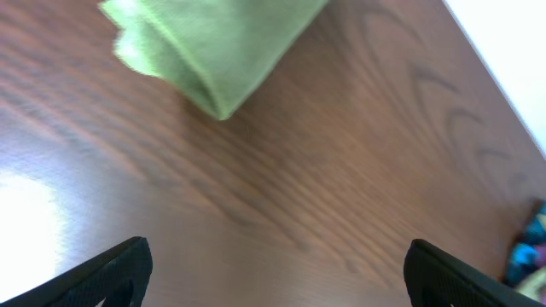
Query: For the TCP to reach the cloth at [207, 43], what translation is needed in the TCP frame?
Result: Approximately 4.4 centimetres left, 5.7 centimetres up and 12.5 centimetres forward.
